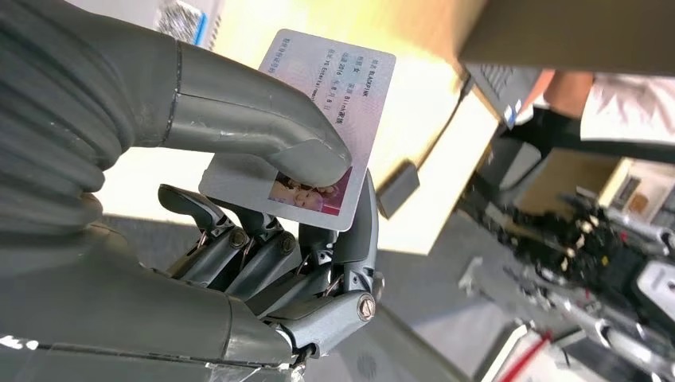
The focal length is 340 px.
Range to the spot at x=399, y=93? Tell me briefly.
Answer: Somewhere near 39 cm.
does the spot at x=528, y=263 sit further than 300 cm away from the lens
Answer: no
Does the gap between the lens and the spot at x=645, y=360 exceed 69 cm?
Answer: yes
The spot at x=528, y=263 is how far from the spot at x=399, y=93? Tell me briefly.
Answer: About 190 cm apart.
